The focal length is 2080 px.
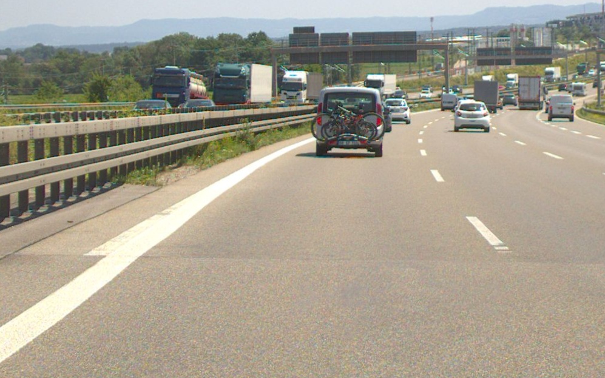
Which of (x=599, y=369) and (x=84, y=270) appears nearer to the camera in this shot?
(x=599, y=369)

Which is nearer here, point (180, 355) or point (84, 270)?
point (180, 355)

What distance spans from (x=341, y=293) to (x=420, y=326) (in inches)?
94.2

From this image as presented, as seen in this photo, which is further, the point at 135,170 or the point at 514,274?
the point at 135,170

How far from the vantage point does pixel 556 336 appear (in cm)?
1339

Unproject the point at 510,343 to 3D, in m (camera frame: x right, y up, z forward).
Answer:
(1.29, -0.96, 12.96)

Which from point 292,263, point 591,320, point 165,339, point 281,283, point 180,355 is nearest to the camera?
point 180,355

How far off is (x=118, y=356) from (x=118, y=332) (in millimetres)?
1184

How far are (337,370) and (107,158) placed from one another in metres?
18.5

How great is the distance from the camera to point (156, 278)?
57.0 feet

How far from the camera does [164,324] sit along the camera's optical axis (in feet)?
45.6

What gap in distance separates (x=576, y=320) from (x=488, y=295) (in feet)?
5.99

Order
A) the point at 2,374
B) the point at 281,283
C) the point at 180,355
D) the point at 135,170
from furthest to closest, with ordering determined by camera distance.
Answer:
the point at 135,170 → the point at 281,283 → the point at 180,355 → the point at 2,374

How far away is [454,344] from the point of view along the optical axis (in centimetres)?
1281

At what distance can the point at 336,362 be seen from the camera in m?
11.9

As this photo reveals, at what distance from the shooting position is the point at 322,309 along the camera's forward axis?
48.8 ft

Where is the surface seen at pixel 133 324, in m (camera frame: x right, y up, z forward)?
(-1.12, -0.89, 13.88)

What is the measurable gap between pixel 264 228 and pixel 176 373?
1238 cm

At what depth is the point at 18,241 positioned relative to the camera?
20950mm

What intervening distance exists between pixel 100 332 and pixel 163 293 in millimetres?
2617

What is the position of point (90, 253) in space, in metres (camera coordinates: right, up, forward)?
(-1.97, -0.60, 19.39)

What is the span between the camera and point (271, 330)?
44.5ft

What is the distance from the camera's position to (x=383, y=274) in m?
17.7
